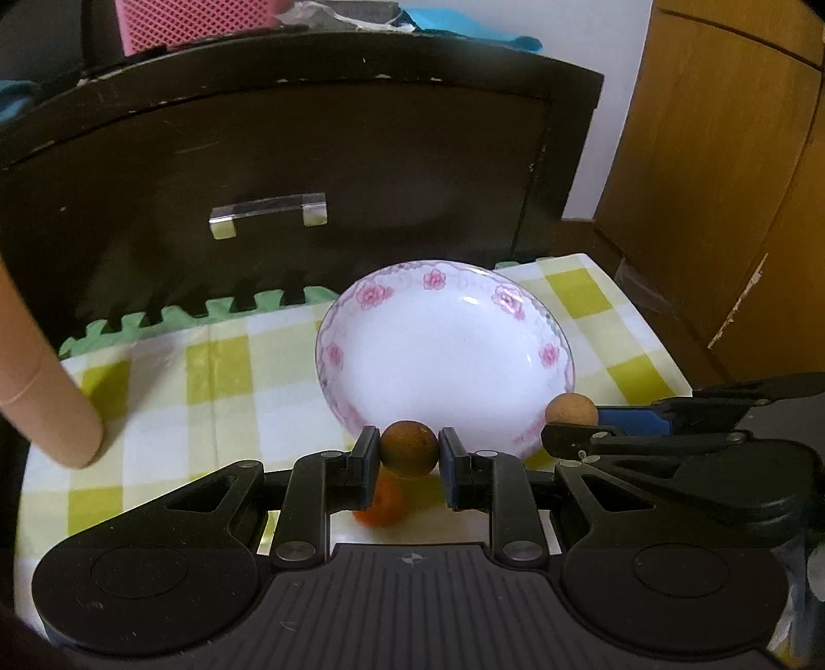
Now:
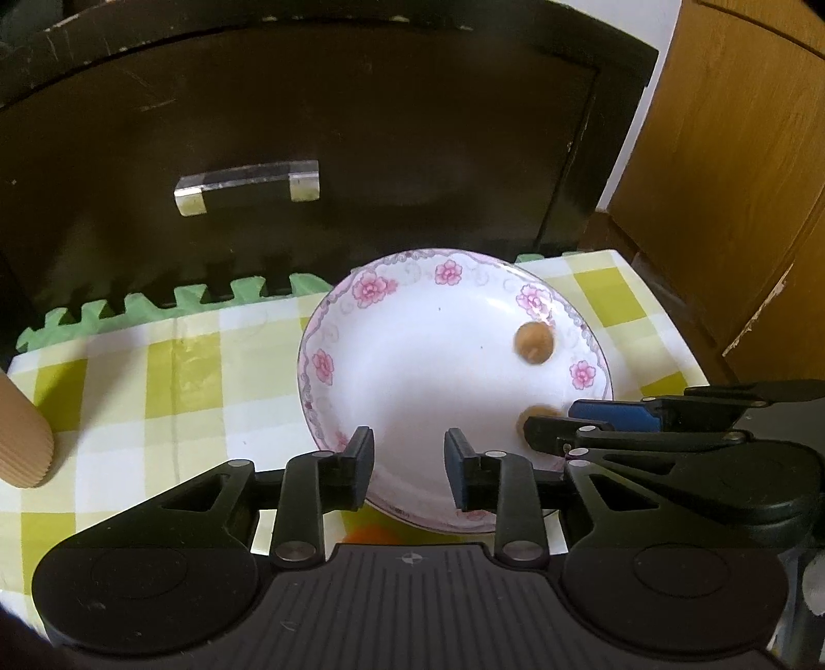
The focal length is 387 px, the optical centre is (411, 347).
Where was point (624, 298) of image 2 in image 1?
[592, 294]
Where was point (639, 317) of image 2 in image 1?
[605, 310]
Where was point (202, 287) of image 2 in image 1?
[230, 300]
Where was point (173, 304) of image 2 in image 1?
[205, 314]
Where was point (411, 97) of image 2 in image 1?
[396, 138]
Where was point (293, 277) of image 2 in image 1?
[306, 289]
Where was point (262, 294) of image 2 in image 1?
[281, 304]
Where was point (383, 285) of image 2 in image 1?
[381, 292]
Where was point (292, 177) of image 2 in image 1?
[304, 206]
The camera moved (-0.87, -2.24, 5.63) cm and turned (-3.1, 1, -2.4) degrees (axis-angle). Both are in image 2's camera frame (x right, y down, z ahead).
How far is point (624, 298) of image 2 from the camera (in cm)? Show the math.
Same point in image 1: (592, 294)
Lens distortion: too large to triangulate
Estimated depth ≈ 30.5 cm
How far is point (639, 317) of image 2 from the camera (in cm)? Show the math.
Same point in image 1: (605, 310)
Lens distortion: too large to triangulate
Estimated depth ≈ 29.6 cm
